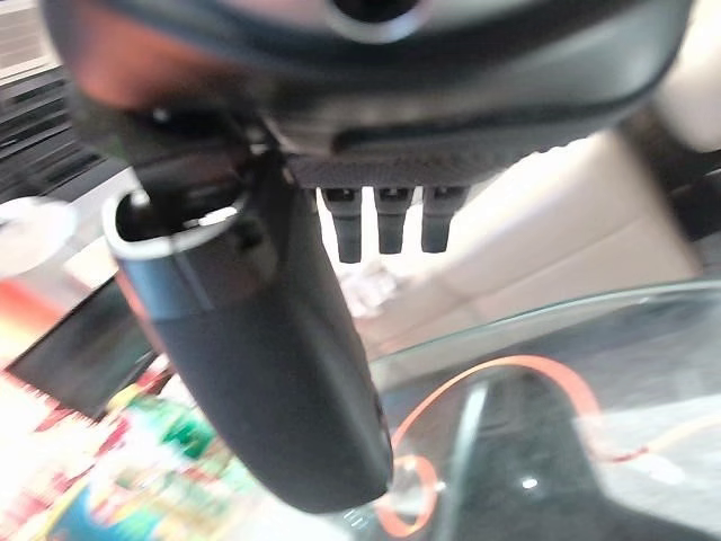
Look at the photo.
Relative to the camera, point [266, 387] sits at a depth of 65 mm.
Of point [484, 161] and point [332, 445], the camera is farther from point [332, 445].
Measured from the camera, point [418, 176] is 64 mm away.
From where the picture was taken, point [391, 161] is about 56 mm away.
